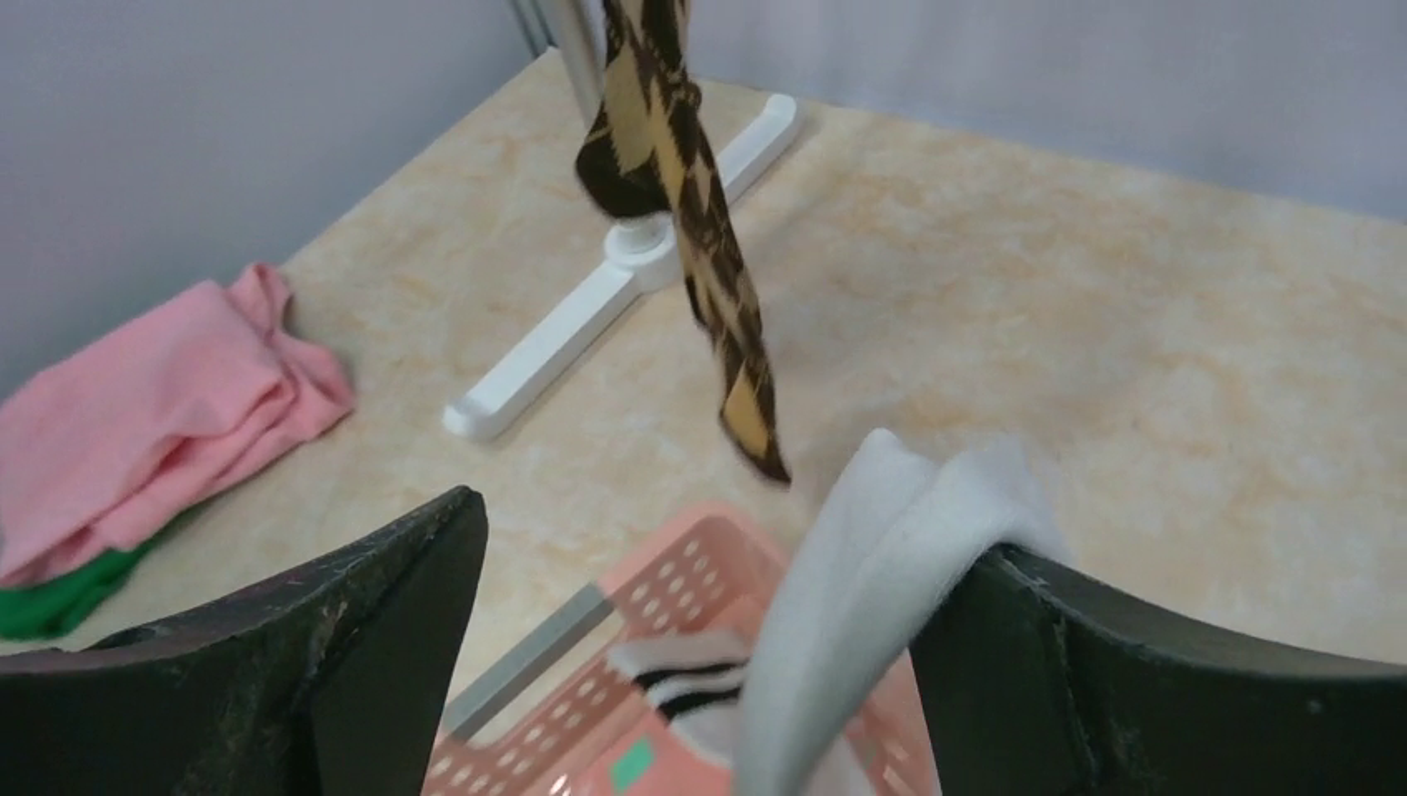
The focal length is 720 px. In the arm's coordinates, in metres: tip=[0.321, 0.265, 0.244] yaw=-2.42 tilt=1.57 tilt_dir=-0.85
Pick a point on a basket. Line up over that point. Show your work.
Basket: at (681, 581)
Where the gripper would land: (798, 766)
Gap right in the picture ≈ -0.041 m
Gap up in the picture ≈ 0.065 m
Picture right, in the arm's axes = (cos(yaw), sin(yaw)) = (cos(-2.42), sin(-2.42)) = (-0.751, -0.661)
Picture up, in the arm's axes = (-sin(yaw), cos(yaw)) = (0.661, -0.751)
Move = gap right · picture right + gap up · picture up = -0.041 · (-0.751, -0.661) + 0.065 · (0.661, -0.751) = (0.074, -0.022) m
Goal = tip + move = (0.321, 0.265) + (0.074, -0.022) = (0.395, 0.243) m
Distance to move = √(0.074² + (-0.022)²) = 0.077 m
Lined up to begin with (within 0.02 m)? 0.077 ≥ 0.02, so no
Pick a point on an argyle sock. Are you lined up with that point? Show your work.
Argyle sock: at (689, 184)
Where the gripper would land: (798, 766)
Gap right in the picture ≈ -0.004 m
Gap up in the picture ≈ 0.139 m
Picture right, in the arm's axes = (cos(yaw), sin(yaw)) = (cos(-2.42), sin(-2.42)) = (-0.751, -0.661)
Picture up, in the arm's axes = (-sin(yaw), cos(yaw)) = (0.661, -0.751)
Move = gap right · picture right + gap up · picture up = -0.004 · (-0.751, -0.661) + 0.139 · (0.661, -0.751) = (0.095, -0.102) m
Goal = tip + move = (0.321, 0.265) + (0.095, -0.102) = (0.416, 0.163) m
Distance to move = √(0.095² + (-0.102)²) = 0.139 m
Lined up (within 0.02 m)? 0.139 ≥ 0.02, so no
